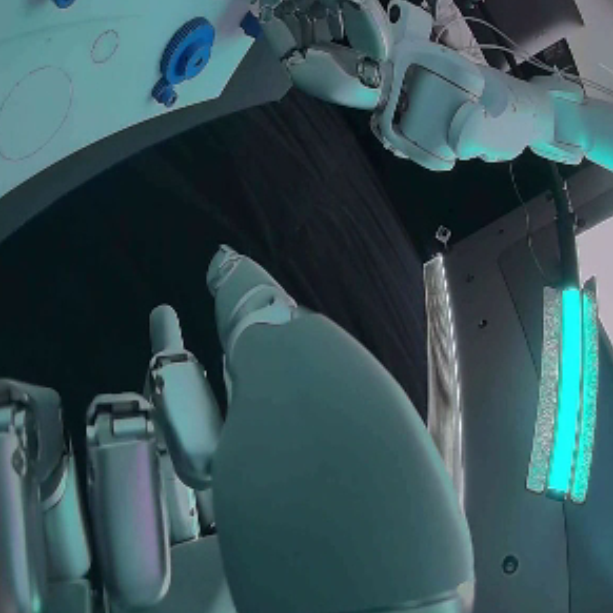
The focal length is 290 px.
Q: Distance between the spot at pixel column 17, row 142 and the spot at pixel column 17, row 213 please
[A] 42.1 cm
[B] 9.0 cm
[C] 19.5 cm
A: [B] 9.0 cm
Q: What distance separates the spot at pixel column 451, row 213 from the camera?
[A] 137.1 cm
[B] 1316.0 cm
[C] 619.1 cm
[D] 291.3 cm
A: [D] 291.3 cm
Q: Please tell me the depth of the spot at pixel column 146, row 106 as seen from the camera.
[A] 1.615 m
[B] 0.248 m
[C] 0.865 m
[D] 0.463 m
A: [B] 0.248 m
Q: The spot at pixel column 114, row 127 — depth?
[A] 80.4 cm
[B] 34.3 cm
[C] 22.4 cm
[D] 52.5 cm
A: [C] 22.4 cm
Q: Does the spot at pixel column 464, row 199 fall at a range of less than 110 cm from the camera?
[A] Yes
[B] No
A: [B] No
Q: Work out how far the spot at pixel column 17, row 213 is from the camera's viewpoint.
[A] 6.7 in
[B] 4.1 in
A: [A] 6.7 in
